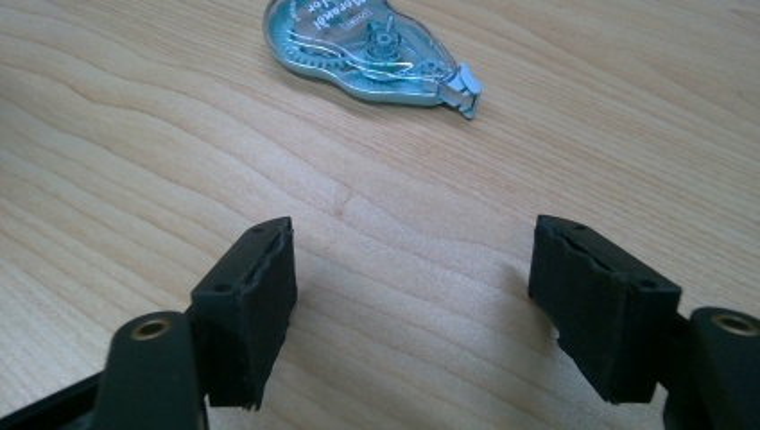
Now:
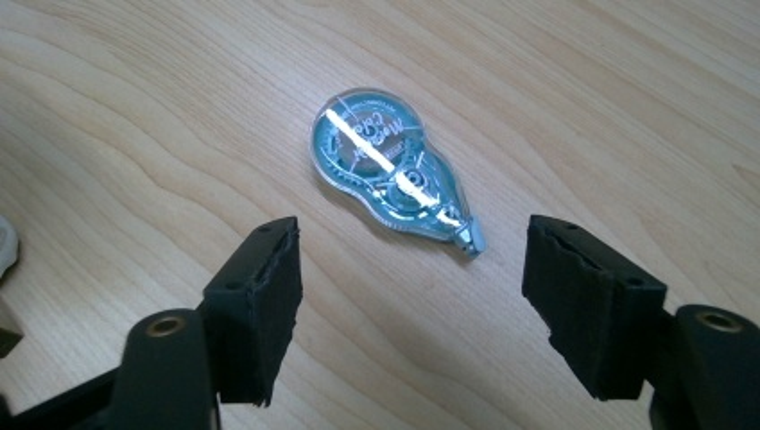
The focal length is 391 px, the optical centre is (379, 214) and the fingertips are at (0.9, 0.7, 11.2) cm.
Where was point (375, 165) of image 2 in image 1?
[338, 32]
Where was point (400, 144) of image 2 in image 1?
[364, 11]
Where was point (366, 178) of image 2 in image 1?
[331, 47]
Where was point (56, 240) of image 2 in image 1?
out of view
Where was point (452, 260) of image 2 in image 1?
[446, 124]
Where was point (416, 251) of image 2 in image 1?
[402, 121]
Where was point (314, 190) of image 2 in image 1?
[275, 83]
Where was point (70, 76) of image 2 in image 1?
out of view
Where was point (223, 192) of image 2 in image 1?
[169, 98]
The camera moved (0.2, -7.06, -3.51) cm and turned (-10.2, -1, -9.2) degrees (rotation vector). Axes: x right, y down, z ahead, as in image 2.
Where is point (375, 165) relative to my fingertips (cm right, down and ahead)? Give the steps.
Same point in image 1: (338, 32)
Lens distortion: small
Without the rotation = (338, 32) rotated by (10.2, 1, 9.2) degrees = (380, -65)
Disparity in y = -65 - 165 = -230 px
Pixels from centre = -65 - 214 = -279 px
Depth = (focal length * move down - pixels from centre * move ahead) / disparity = (391 * (-7.06) - (-279) * (-3.51)) / (-230) = (-2760.46 - 979.29) / (-230) = -3739.75 / (-230) = 16.3 cm
Right of the camera = (x - centre x) * depth / focal length = (375 - 379) * 16.3 / 391 = -0.2 cm
Down from the camera = (y - centre y) * depth / focal length = (165 - 214) * 16.3 / 391 = -2.0 cm
From the fingertips = (right, down, depth) - fingertips = (-0.2, -2.0, 16.3) - (0.9, 0.7, 11.2) = (-1.1, -2.7, 5.1) cm
Would the fingertips close on that exact spot? no
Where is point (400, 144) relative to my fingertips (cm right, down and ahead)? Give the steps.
Same point in image 1: (364, 11)
Lens distortion: small
Without the rotation = (364, 11) rotated by (10.2, 1, 9.2) degrees = (412, -86)
Disparity in y = -86 - 144 = -230 px
Pixels from centre = -86 - 214 = -300 px
Depth = (focal length * move down - pixels from centre * move ahead) / disparity = (391 * (-7.06) - (-300) * (-3.51)) / (-230) = (-2760.46 - 1053) / (-230) = -3813.46 / (-230) = 16.6 cm
Right of the camera = (x - centre x) * depth / focal length = (400 - 379) * 16.6 / 391 = 0.9 cm
Down from the camera = (y - centre y) * depth / focal length = (144 - 214) * 16.6 / 391 = -3.0 cm
From the fingertips = (right, down, depth) - fingertips = (0.9, -3.0, 16.6) - (0.9, 0.7, 11.2) = (0.0, -3.7, 5.4) cm
Would the fingertips close on that exact spot? no
